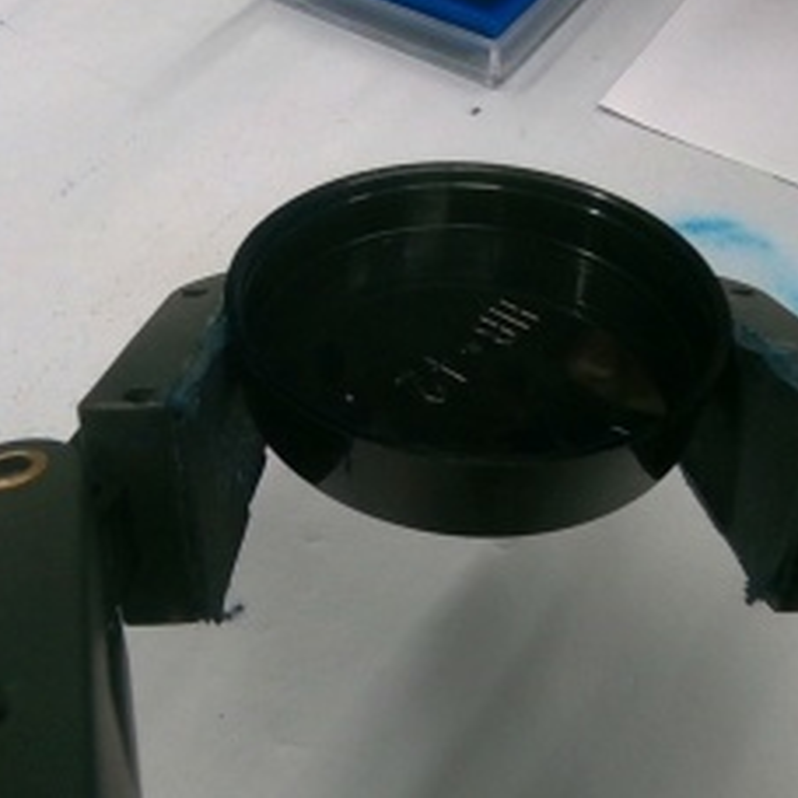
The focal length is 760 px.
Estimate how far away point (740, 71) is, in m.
0.20
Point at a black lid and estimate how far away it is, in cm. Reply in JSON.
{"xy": [477, 355], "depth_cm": 10.5}
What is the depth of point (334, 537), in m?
0.15
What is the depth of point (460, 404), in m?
0.10
